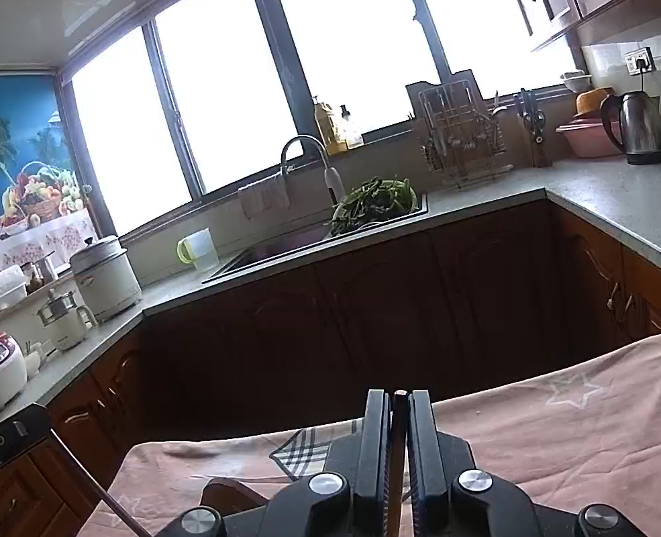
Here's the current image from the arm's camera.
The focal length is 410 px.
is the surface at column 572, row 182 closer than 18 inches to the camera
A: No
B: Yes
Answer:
A
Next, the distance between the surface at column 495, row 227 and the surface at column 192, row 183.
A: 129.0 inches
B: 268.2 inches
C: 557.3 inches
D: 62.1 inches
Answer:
D
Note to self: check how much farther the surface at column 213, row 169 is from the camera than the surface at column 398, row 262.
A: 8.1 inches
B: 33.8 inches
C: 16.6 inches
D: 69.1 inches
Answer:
B
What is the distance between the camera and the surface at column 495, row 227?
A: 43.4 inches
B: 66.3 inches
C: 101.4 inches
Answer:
A
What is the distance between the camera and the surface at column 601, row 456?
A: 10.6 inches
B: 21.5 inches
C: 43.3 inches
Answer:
A
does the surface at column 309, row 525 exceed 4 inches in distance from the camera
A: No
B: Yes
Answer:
A
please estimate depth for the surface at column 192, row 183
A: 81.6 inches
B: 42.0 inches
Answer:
A
